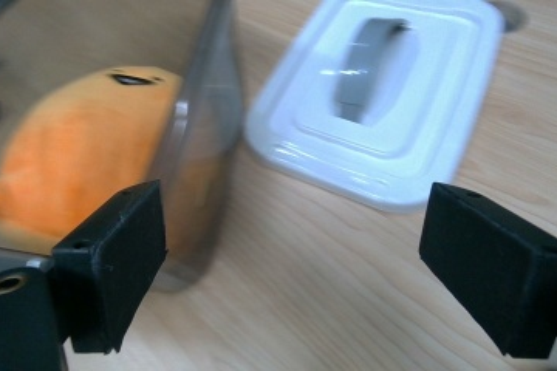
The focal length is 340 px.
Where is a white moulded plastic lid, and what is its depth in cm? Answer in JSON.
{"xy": [375, 158], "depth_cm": 25.7}
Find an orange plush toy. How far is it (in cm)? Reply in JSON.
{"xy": [87, 136], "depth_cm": 16.8}
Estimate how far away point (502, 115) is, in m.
0.267
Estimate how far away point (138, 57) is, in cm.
37.1
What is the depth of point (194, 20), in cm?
38.8
